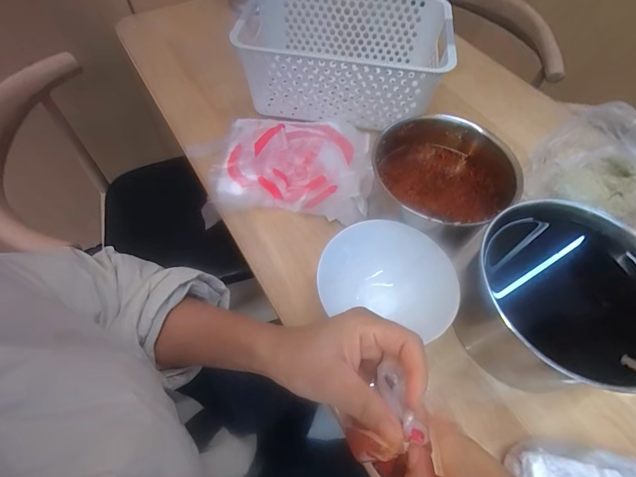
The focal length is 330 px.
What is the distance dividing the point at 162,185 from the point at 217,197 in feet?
1.651

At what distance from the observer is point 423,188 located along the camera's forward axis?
0.395 m

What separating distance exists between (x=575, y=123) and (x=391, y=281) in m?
0.364

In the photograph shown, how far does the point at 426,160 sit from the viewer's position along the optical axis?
1.377 feet

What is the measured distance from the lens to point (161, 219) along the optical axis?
936 mm

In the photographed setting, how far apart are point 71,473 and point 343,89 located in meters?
0.483

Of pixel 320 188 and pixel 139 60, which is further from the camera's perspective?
pixel 139 60

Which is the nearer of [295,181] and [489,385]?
[489,385]

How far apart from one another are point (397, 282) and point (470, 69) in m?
0.521

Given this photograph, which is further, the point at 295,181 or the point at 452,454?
the point at 295,181

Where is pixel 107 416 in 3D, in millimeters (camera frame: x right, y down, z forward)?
(-122, 103, 191)

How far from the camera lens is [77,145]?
73.1 cm

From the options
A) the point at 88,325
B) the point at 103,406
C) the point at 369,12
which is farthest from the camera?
the point at 369,12

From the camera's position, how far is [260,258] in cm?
41.6

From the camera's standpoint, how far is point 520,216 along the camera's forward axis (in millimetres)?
331

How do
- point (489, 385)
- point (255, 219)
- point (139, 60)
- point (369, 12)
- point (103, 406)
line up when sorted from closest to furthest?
point (103, 406) → point (489, 385) → point (255, 219) → point (369, 12) → point (139, 60)

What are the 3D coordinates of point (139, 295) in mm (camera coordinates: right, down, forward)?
(-163, 52, 302)

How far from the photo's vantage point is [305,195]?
44.8 cm

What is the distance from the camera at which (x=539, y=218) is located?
1.080 feet

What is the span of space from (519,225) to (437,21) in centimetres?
40.2

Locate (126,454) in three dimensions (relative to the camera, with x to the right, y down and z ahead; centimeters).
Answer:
(-10.4, 11.7, 18.0)

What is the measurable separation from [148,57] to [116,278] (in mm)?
492

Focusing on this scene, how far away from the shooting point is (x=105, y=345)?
241 millimetres
